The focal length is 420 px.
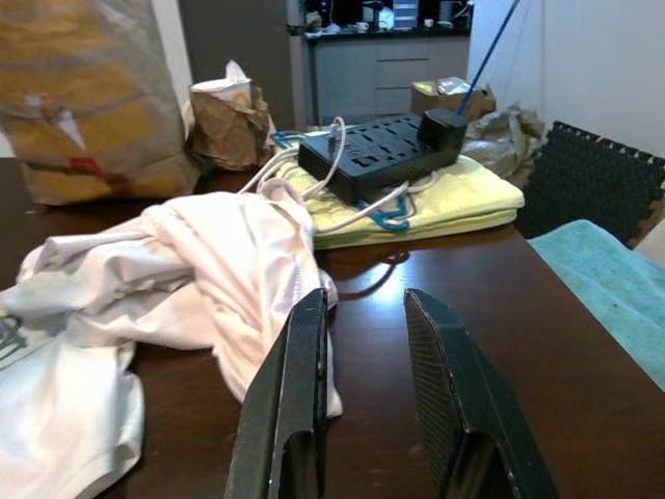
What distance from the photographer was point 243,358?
0.831ft

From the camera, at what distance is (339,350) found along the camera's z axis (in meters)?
0.280

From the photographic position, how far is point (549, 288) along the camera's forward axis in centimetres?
33.7

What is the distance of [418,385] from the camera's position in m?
0.098

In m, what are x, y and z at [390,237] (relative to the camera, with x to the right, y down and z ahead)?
(0.055, -0.007, 0.404)

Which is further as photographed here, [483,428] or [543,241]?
[543,241]

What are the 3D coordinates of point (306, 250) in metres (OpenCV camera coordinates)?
(-0.020, 0.004, 0.319)

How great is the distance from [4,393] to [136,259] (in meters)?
0.106

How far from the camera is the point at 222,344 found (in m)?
0.269

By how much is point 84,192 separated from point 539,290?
0.523 metres

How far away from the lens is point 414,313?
107 millimetres

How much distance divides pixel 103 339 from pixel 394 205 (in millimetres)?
292

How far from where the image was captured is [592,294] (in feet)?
1.319

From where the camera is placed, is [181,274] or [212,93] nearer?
[181,274]

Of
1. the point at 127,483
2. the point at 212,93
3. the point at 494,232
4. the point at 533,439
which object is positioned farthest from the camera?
the point at 212,93

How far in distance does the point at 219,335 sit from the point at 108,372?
6.9cm

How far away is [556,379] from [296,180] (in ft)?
1.145

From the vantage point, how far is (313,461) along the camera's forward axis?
0.225 ft

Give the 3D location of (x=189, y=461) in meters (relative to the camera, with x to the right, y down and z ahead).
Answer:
(-0.073, 0.111, 0.214)

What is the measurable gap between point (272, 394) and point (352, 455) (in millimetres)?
165

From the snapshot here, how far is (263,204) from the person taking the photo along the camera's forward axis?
369mm

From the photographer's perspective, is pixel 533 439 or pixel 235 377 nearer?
pixel 533 439

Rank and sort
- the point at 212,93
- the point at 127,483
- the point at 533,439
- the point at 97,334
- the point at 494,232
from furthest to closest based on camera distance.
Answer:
the point at 212,93, the point at 494,232, the point at 97,334, the point at 127,483, the point at 533,439
